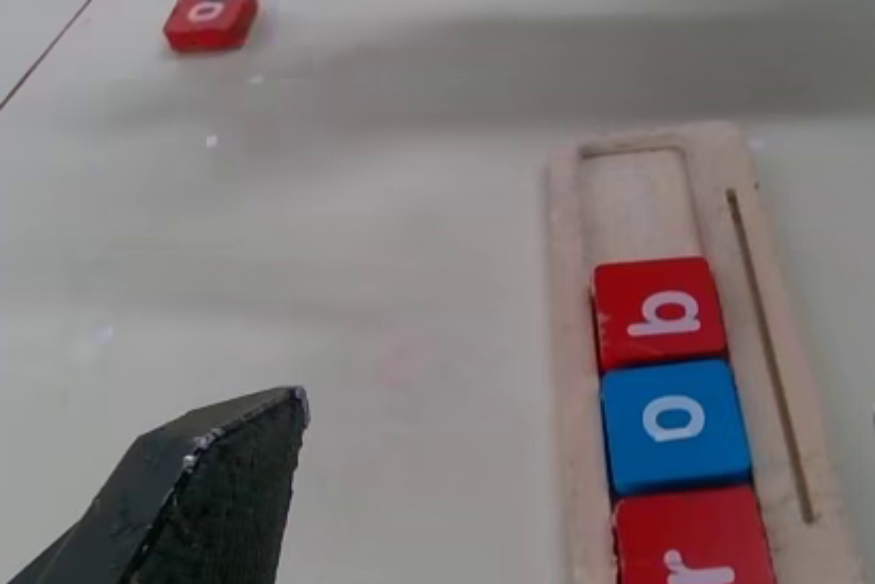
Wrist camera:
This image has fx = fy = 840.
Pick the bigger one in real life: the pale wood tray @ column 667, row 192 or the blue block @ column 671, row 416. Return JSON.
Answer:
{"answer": "pale wood tray"}
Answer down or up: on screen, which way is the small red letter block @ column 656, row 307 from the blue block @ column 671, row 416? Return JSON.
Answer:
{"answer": "up"}
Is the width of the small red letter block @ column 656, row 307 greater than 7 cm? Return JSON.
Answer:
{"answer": false}
